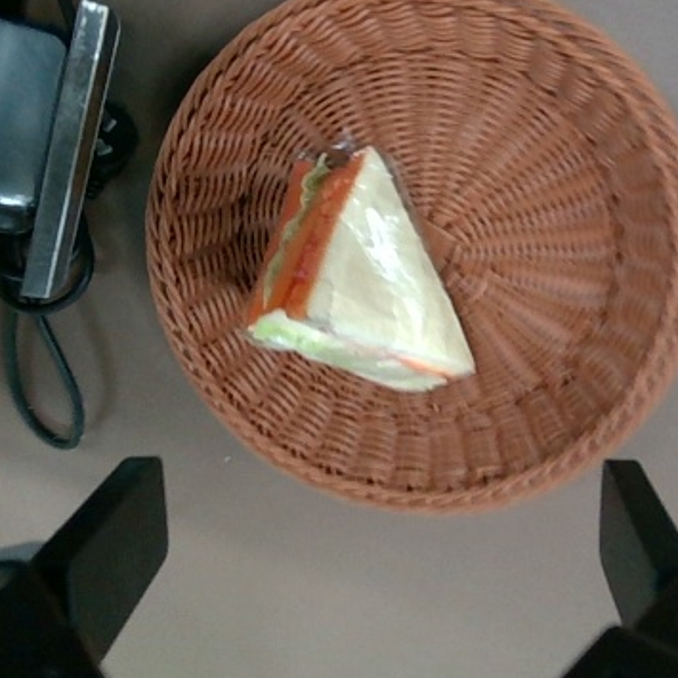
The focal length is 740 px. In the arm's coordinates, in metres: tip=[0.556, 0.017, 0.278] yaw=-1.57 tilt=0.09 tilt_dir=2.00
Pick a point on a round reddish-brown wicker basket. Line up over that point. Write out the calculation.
Round reddish-brown wicker basket: pixel (539, 155)
Where the gripper would land: (456, 234)
Error right in the picture: about 0.046 m
Error up in the picture: about 0.044 m
Picture right, in the arm's axes = (cos(yaw), sin(yaw)) = (cos(-1.57), sin(-1.57)) = (0.001, -1.000)
Picture up, in the arm's axes = (-sin(yaw), cos(yaw)) = (1.000, 0.001)
Move = error right * picture right + error up * picture up = 0.046 * (0.001, -1.000) + 0.044 * (1.000, 0.001) = (0.044, -0.046) m
Target = tip + move = (0.556, 0.017) + (0.044, -0.046) = (0.600, -0.029) m
Distance to move = sqrt(0.044^2 + (-0.046)^2) = 0.064 m
Already lined up (within 0.02 m)? 0.064 >= 0.02, so no
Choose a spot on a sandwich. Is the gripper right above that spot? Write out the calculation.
Sandwich: pixel (348, 295)
Where the gripper would land: (456, 234)
Error right in the picture: about -0.043 m
Error up in the picture: about -0.010 m
Picture right, in the arm's axes = (cos(yaw), sin(yaw)) = (cos(-1.57), sin(-1.57)) = (0.001, -1.000)
Picture up, in the arm's axes = (-sin(yaw), cos(yaw)) = (1.000, 0.001)
Move = error right * picture right + error up * picture up = -0.043 * (0.001, -1.000) + (-0.010) * (1.000, 0.001) = (-0.010, 0.043) m
Target = tip + move = (0.556, 0.017) + (-0.010, 0.043) = (0.546, 0.060) m
Distance to move = sqrt((-0.010)^2 + 0.043^2) = 0.044 m
Lined up (within 0.02 m)? 0.044 >= 0.02, so no
